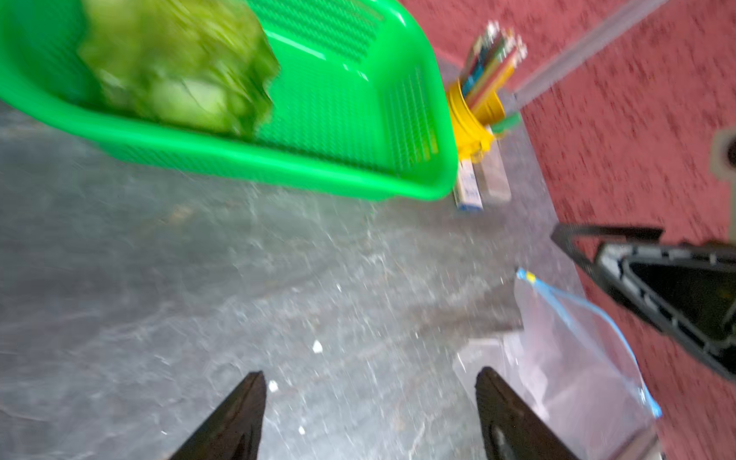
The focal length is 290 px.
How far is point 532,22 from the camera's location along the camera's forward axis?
1.920 ft

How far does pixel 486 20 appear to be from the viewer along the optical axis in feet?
1.843

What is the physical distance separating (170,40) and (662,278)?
33.3 cm

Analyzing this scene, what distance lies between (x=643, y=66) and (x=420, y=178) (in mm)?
620

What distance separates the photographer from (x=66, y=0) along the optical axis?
20.5 cm

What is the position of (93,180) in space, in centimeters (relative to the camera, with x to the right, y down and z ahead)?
(-21.8, -3.7, 23.1)

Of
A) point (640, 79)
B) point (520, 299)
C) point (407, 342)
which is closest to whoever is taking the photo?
point (407, 342)

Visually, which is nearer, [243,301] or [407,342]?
[243,301]

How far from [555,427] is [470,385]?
174 mm

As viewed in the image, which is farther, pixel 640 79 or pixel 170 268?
pixel 640 79

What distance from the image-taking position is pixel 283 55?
0.363 meters

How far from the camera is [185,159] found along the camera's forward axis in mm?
238

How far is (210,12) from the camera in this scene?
8.41 inches

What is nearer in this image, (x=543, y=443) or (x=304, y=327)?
(x=543, y=443)

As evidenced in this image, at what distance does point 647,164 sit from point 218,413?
2.653ft

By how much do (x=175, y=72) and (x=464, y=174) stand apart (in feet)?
1.342

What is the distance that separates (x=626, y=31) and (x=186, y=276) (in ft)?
2.984

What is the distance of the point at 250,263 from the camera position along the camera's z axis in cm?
27.5

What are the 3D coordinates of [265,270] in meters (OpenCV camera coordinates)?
(-0.099, 0.036, 0.280)

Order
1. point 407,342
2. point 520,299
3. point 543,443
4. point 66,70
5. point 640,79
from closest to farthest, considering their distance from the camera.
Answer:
point 543,443
point 66,70
point 407,342
point 520,299
point 640,79

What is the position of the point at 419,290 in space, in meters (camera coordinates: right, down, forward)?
(0.066, 0.072, 0.374)

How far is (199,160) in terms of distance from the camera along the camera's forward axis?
24.1 cm

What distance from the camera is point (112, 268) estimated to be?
222 mm
